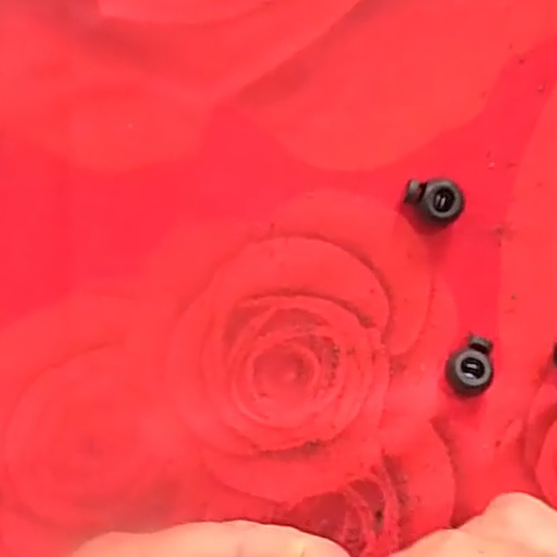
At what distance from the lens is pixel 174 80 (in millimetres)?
237

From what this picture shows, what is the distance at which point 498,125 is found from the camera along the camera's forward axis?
24.2 cm

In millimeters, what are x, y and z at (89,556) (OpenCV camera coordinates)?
(-52, 76, 206)

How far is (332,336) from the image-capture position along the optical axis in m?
0.24

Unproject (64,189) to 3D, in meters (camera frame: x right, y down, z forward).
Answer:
(-0.068, -0.028, 0.238)

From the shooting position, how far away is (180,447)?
0.24 metres

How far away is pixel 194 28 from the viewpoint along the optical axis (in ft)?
0.77

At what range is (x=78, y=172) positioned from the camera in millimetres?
238

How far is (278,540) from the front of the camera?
7.87 inches

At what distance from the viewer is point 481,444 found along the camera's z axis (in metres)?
0.24

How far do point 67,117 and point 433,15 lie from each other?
0.408 feet

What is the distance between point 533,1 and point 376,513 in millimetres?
179

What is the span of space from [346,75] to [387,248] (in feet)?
0.19

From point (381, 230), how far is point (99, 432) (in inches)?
4.43

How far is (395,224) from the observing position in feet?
0.80

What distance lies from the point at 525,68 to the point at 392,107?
4.7 centimetres

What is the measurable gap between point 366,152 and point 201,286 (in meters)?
0.07

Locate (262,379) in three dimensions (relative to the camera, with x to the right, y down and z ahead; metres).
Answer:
(-0.005, 0.033, 0.245)
